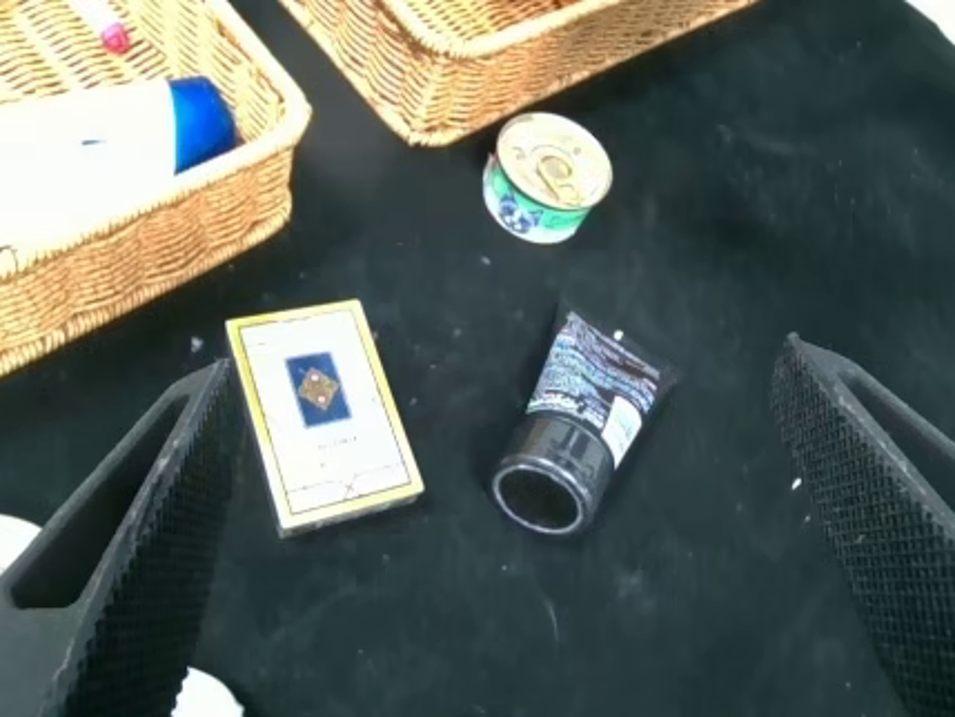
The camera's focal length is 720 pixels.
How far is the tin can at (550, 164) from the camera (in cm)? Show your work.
Actual size: about 6.9 cm
Endpoints: (504, 224), (581, 126)
Apparent size = sqrt((581 - 504)^2 + (224 - 126)^2) = 125 px
Depth = focal length * actual size / apparent size = 720 * 6.9 / 125 = 39.7 cm
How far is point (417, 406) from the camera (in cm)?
33.4
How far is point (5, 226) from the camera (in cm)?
29.2
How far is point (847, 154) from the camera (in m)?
0.51
